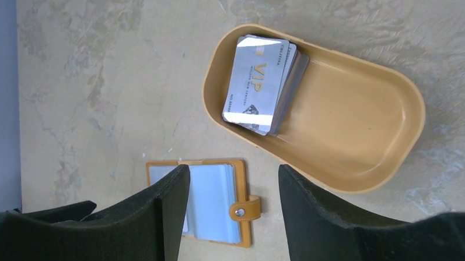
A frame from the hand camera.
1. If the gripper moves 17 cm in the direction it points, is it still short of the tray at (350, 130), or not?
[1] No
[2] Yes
[1]
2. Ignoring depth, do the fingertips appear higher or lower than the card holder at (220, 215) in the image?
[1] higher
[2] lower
[1]
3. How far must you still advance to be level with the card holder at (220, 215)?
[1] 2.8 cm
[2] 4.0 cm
[2]
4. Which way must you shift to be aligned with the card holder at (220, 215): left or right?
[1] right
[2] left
[2]
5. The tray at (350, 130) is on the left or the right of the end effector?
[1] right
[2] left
[1]
